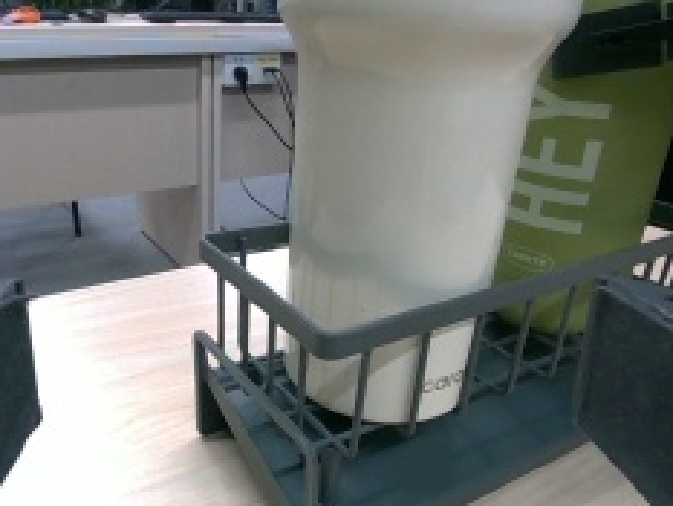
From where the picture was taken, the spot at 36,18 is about 55 inches away.
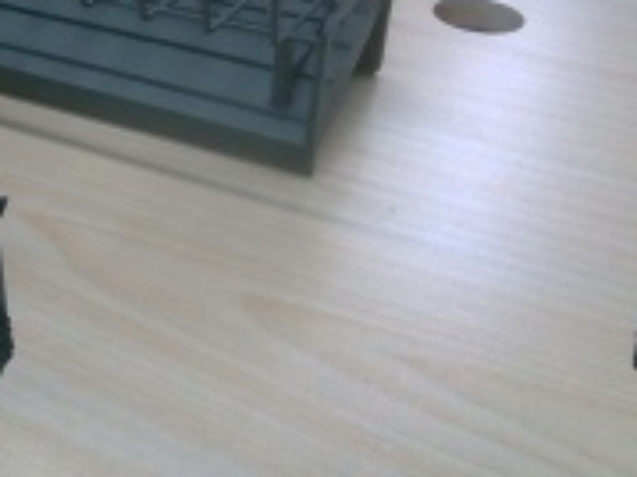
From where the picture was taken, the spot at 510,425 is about 9 inches away.
